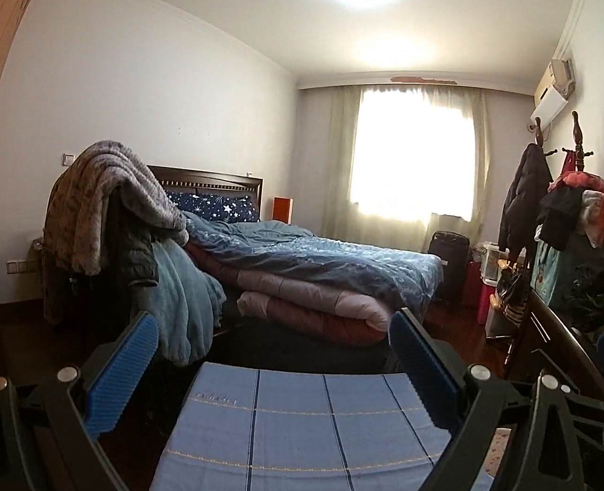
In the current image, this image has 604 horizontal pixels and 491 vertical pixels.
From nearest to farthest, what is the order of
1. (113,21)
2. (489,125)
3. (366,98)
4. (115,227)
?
(115,227) → (113,21) → (489,125) → (366,98)

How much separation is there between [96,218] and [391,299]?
82.0 centimetres

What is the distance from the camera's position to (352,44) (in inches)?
95.93

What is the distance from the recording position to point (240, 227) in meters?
2.34

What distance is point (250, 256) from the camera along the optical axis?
1.06 meters

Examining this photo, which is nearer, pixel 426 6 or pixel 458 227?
pixel 426 6

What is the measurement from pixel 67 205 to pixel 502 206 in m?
3.58

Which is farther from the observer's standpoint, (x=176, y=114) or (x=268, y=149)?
(x=268, y=149)

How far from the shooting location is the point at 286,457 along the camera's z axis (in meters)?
0.41

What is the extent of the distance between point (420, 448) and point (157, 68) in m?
2.79

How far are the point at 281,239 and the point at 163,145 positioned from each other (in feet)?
4.28

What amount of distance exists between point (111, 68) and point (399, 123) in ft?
10.10

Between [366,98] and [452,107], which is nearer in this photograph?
[452,107]

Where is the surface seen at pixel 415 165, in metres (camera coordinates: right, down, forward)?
(1.339, -0.907, 3.083)

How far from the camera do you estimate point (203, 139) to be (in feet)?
8.25

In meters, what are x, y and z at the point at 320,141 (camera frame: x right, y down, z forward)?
(0.262, -1.370, 3.646)

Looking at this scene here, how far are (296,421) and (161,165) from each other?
7.536 ft

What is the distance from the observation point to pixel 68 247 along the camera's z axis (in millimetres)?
588

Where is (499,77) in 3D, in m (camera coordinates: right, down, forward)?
(2.336, -1.851, 2.295)

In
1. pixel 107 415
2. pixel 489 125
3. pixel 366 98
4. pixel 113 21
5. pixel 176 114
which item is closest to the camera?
pixel 107 415

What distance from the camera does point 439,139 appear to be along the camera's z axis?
290.2 cm

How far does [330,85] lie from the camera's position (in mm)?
3397

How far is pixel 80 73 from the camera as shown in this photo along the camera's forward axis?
4.289 feet
